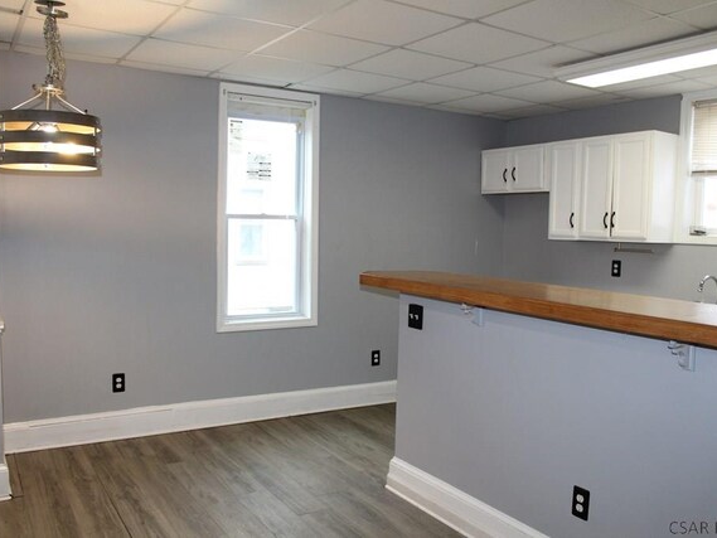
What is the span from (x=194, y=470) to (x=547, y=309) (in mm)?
2367

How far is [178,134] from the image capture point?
4292 mm

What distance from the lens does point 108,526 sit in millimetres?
3003

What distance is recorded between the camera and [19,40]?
3.51m

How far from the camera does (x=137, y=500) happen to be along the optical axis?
129 inches

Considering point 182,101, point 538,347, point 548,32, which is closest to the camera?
point 538,347

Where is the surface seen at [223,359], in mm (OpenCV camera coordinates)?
(-983, 661, 4574)

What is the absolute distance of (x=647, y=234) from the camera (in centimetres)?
450

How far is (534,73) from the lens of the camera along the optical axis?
13.4ft

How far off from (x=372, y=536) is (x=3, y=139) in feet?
7.59

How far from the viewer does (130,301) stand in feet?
13.8

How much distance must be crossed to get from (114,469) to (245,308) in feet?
4.97

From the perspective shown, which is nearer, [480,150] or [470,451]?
[470,451]

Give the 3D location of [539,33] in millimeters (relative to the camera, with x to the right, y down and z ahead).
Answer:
(928, -1206, 3241)

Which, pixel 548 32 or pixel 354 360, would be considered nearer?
pixel 548 32

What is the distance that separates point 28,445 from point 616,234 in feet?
14.0

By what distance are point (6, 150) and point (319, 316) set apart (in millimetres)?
2905

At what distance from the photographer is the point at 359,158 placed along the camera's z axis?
16.7 feet

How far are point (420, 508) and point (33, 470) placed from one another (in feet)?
7.31

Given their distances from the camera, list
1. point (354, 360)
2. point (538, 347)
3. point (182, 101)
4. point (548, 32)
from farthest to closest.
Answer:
point (354, 360) → point (182, 101) → point (548, 32) → point (538, 347)

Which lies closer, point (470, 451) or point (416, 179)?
point (470, 451)

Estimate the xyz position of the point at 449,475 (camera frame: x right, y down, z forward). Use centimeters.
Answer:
(45, 103, 315)

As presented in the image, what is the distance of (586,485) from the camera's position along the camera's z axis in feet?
8.06
